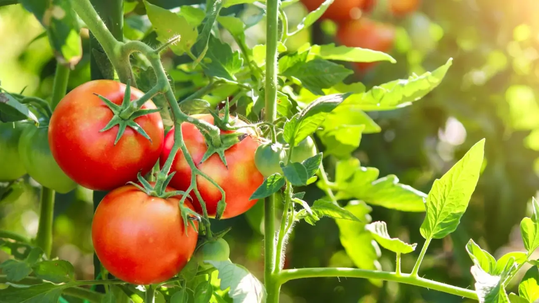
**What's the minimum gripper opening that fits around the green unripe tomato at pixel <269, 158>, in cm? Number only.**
2.3

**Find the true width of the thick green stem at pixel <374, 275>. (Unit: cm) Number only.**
0.5

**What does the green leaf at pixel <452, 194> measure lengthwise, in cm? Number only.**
7.2

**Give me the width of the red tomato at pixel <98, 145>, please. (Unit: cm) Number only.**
7.1

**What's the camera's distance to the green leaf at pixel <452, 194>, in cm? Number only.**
52.4

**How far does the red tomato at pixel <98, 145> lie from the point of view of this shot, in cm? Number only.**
52.1

